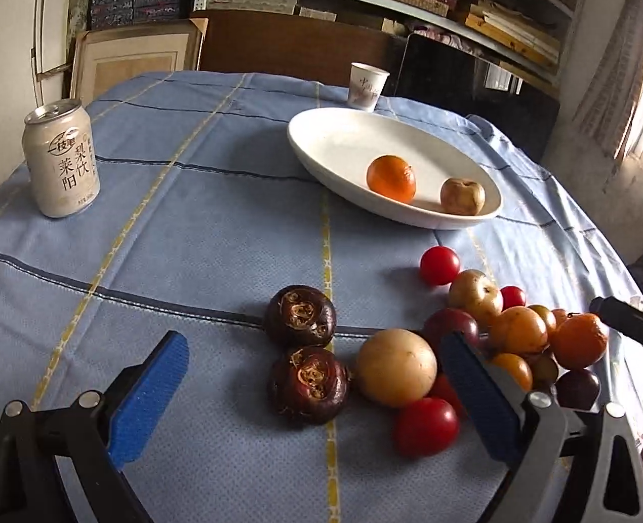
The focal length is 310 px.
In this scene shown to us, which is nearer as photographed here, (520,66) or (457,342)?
(457,342)

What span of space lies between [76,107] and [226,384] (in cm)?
23.0

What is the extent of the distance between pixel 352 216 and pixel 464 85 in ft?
4.365

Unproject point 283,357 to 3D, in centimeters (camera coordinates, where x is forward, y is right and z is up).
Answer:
(15.1, -1.9, -4.8)

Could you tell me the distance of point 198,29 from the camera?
0.947 meters

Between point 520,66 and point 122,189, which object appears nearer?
point 122,189

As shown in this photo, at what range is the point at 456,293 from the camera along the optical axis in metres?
0.208

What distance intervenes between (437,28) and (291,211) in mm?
1481

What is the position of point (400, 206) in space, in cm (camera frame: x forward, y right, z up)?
(23.6, 6.2, 4.3)

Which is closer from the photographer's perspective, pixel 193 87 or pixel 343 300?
pixel 343 300

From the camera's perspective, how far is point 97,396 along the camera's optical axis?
0.065m

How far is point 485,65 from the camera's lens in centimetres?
109.5

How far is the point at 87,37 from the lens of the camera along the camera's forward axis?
2.717 ft

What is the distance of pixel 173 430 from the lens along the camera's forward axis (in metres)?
0.122

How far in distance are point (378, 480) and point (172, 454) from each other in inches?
3.87

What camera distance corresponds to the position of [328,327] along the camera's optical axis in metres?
0.170

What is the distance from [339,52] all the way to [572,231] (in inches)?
46.51

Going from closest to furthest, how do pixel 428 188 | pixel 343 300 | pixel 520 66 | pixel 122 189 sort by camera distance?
pixel 343 300 → pixel 122 189 → pixel 428 188 → pixel 520 66

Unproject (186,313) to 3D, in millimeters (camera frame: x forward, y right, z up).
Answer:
(173, -81, -32)

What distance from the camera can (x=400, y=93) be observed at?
1197 mm

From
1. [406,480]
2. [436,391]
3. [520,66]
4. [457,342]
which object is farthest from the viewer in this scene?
[520,66]

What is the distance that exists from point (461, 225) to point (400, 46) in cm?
126.5

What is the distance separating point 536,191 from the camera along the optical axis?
0.459 meters
